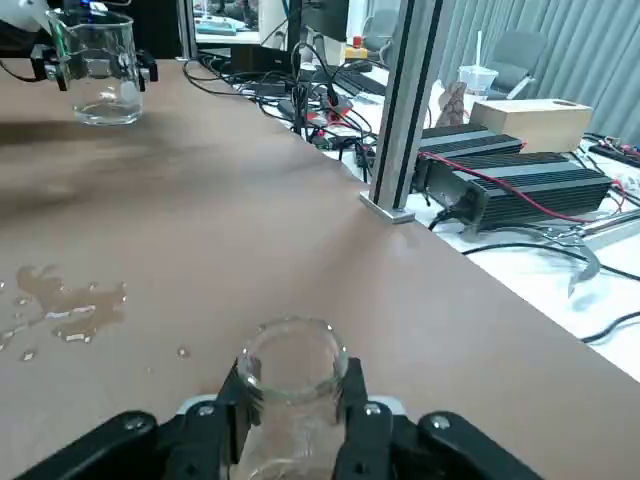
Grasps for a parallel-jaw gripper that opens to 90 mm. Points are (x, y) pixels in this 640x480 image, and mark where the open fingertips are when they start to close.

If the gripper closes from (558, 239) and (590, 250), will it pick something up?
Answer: No

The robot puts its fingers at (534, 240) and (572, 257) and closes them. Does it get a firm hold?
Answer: No

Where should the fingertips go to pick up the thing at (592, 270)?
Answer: [[571, 260], [606, 272]]

